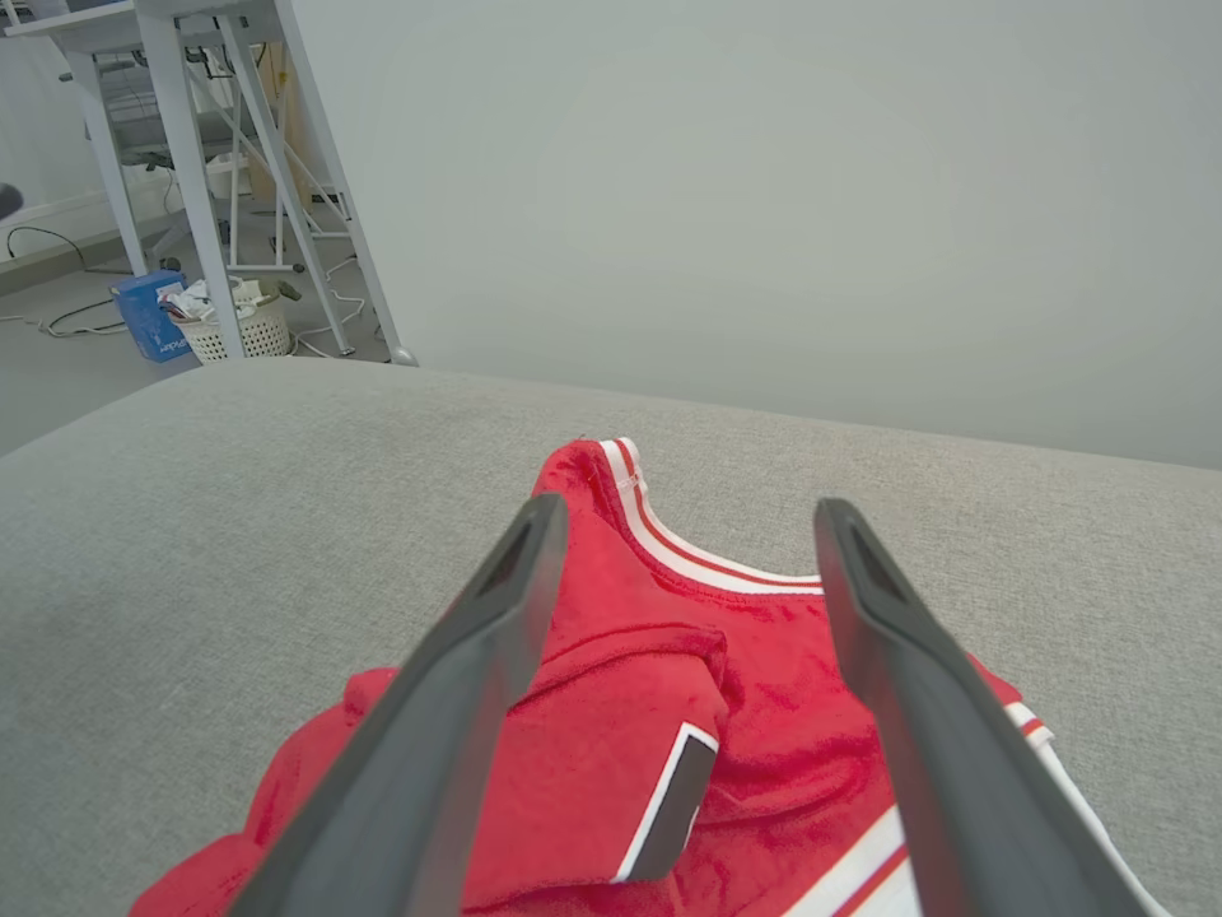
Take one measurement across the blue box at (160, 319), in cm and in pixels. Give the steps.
Real size ≈ 20.3 cm
Edges: (144, 275), (175, 356)
Size in pixels = sqrt((175 - 144)^2 + (356 - 275)^2) = 87 px
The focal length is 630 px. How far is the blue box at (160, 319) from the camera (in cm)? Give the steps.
Depth = focal length * real size / size in pixels = 630 * 20.3 / 87 = 147.0 cm
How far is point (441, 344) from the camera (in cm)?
85.5
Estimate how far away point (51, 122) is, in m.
2.26
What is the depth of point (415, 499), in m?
0.37
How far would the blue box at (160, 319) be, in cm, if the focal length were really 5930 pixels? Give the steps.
Depth = focal length * real size / size in pixels = 5930 * 20.3 / 87 = 1383.7 cm
